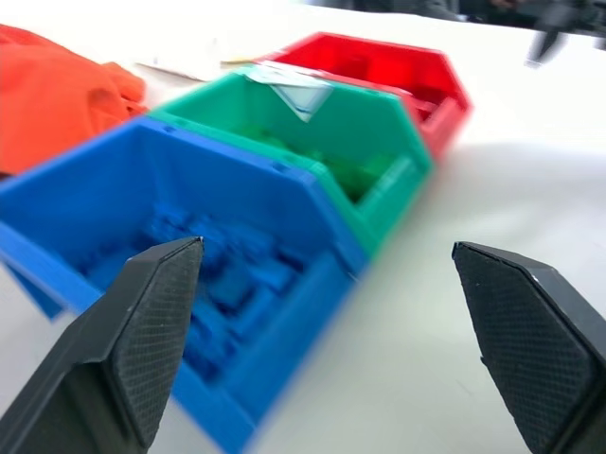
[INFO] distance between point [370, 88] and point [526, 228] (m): 0.151
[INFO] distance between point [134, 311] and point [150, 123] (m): 0.197
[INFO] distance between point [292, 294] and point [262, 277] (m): 0.039
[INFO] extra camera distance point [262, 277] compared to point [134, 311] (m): 0.142
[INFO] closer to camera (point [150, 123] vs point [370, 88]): point [150, 123]
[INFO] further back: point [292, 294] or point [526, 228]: point [526, 228]
